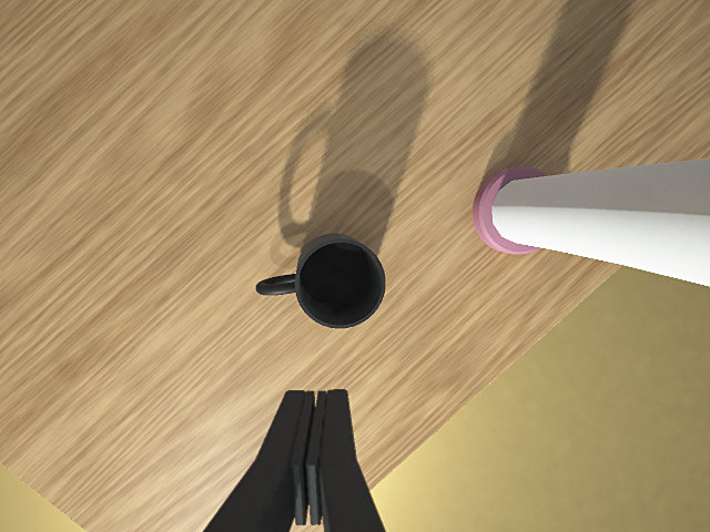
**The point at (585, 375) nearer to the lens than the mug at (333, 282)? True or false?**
False

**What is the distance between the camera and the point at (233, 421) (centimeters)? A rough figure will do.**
44 centimeters

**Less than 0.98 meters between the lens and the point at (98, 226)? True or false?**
True

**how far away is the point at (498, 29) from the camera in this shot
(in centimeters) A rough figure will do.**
41 centimeters

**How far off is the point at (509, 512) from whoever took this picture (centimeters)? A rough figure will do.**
157 centimeters

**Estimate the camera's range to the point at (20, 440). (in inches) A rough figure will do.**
16 inches

